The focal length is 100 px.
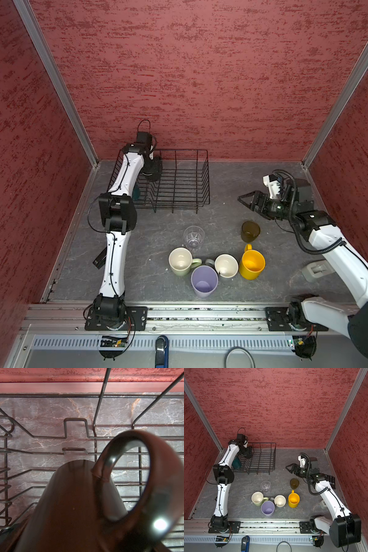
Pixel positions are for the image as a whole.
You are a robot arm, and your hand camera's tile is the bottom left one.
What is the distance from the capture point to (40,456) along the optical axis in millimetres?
181

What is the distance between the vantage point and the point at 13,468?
0.568ft

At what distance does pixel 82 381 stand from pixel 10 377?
0.444 feet

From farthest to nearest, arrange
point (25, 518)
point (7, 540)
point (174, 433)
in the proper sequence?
1. point (174, 433)
2. point (25, 518)
3. point (7, 540)

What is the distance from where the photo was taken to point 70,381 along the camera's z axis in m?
0.195

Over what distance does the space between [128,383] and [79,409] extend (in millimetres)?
106

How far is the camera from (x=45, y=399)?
182 mm

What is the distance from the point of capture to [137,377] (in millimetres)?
205

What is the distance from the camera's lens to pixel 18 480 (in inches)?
6.89

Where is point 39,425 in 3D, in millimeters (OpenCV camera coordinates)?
(-97, -60, 180)

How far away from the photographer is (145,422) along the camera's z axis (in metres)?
0.212

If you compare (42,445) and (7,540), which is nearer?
(7,540)

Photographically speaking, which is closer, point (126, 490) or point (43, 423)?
point (43, 423)

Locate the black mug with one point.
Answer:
[73,503]

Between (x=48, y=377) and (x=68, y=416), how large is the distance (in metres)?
0.079

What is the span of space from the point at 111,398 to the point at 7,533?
10.87 inches

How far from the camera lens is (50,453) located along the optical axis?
0.600 ft

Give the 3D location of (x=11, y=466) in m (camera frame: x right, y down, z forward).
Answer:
(-0.149, 0.011, 0.173)
